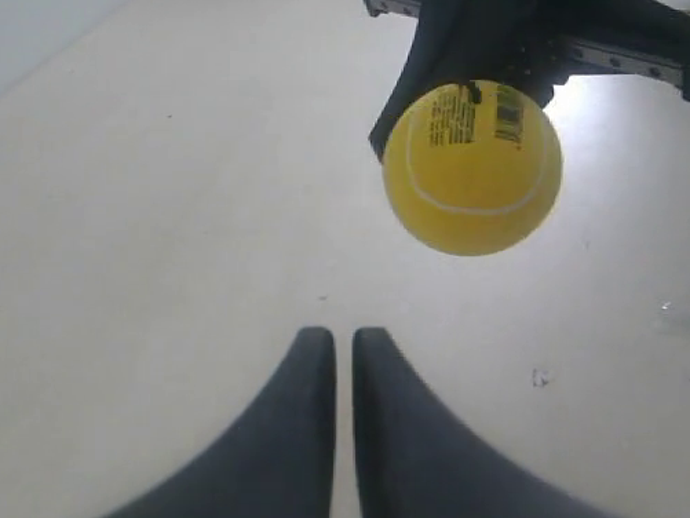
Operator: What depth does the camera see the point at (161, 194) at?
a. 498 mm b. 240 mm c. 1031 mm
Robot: a. 498 mm
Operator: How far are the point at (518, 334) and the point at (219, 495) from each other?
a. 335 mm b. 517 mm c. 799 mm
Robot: a. 335 mm
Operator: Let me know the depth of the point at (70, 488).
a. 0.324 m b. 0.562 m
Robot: a. 0.324 m
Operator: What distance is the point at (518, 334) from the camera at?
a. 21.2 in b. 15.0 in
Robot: b. 15.0 in
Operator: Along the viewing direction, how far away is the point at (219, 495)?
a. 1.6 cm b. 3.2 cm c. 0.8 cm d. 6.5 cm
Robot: d. 6.5 cm
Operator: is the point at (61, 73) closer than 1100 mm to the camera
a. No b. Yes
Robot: b. Yes
